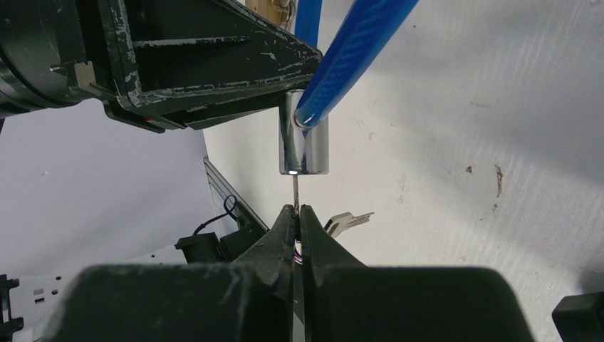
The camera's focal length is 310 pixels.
**Question:** Tell me the distance from the camera to the spot at <498, 231>. Tell me briefly.
**Answer:** It's about 6.5 inches away.

**Question:** whats closer to the camera the spot at <542, 304> or the spot at <101, 278>
Tell me briefly.
**Answer:** The spot at <101, 278> is closest.

**Question:** Report the depth value at the spot at <98, 188>. Tell me briefly.
**Answer:** Depth: 26.8 inches.

**Question:** Of the spot at <539, 209> and the spot at <394, 189>, which sits deeper in the scene? Tell me briefly.
**Answer:** The spot at <394, 189> is further away.

**Question:** If you stretched a string from the spot at <542, 304> straight to the spot at <98, 188>, how long would it be? Tell me briefly.
**Answer:** ~30.9 inches

**Question:** What's the as-the-crow-flies distance from the spot at <498, 231> to the spot at <394, 189>? Tell me briefly.
**Answer:** 2.9 inches

